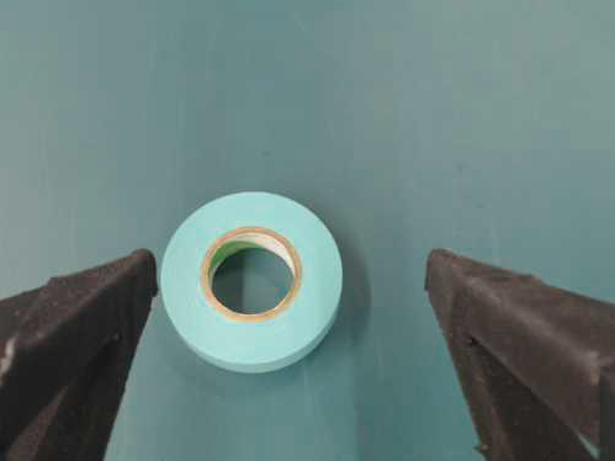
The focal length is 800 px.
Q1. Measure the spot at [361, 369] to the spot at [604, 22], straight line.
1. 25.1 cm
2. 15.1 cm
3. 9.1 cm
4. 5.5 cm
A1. 2

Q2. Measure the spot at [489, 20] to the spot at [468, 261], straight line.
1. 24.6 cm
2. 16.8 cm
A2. 2

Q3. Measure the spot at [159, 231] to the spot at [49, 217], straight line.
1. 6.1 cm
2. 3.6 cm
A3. 2

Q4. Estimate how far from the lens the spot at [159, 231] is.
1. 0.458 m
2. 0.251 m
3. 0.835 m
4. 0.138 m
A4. 2

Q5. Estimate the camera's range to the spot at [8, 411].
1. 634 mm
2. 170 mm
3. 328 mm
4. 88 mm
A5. 4

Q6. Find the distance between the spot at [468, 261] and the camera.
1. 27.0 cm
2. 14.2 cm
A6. 2

